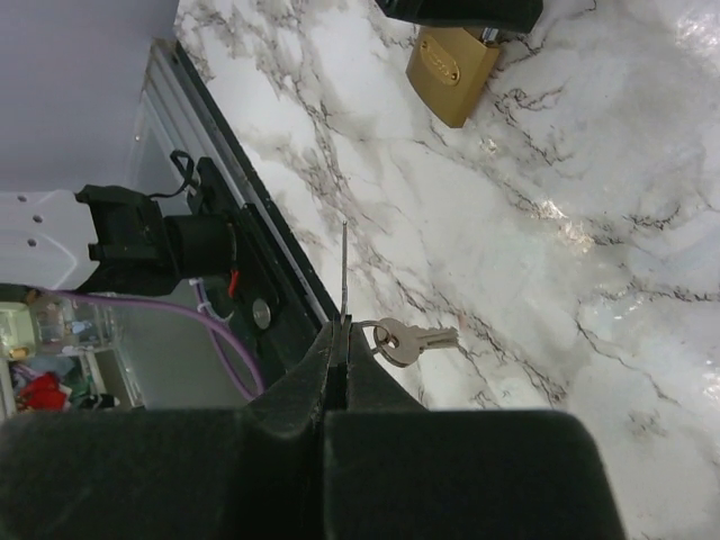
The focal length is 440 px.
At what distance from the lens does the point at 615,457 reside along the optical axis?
0.215 m

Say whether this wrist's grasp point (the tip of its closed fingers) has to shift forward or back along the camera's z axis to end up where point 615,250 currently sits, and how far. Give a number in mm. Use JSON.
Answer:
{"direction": "forward", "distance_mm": 54}

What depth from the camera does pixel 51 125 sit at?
557 millimetres

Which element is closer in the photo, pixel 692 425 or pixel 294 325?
pixel 692 425

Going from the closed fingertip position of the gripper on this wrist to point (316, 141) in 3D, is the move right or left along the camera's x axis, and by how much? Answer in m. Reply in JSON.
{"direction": "left", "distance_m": 0.030}

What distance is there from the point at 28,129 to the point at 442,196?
55.9cm

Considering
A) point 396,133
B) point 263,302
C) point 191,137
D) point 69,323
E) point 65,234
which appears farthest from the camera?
point 69,323

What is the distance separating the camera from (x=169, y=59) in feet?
1.749

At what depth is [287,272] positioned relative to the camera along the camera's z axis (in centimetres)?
40.4

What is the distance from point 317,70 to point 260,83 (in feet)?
0.267

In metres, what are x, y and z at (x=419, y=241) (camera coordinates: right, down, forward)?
(0.036, -0.020, 0.286)

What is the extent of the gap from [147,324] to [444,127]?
1.985 feet

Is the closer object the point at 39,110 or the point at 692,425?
the point at 692,425

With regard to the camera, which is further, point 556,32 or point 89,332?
point 89,332

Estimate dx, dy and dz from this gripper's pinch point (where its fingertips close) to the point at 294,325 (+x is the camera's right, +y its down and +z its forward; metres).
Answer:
(-0.056, 0.029, 0.252)

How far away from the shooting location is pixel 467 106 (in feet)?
0.762

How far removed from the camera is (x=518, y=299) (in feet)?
0.793

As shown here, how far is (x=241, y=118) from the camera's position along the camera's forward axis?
42.2 centimetres

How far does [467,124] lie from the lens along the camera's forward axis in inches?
9.85

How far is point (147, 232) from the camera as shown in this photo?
366mm

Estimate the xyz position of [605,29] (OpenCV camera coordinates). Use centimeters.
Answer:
(10.8, -10.8, 19.4)

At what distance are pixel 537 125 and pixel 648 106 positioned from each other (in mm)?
49

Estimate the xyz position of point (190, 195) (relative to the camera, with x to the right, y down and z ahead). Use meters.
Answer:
(-0.196, -0.088, 0.502)

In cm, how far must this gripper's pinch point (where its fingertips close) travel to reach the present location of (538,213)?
13.4

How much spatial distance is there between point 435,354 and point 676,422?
0.433 ft

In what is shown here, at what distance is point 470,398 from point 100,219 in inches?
11.95

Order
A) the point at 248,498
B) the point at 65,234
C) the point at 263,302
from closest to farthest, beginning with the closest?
the point at 248,498 < the point at 65,234 < the point at 263,302
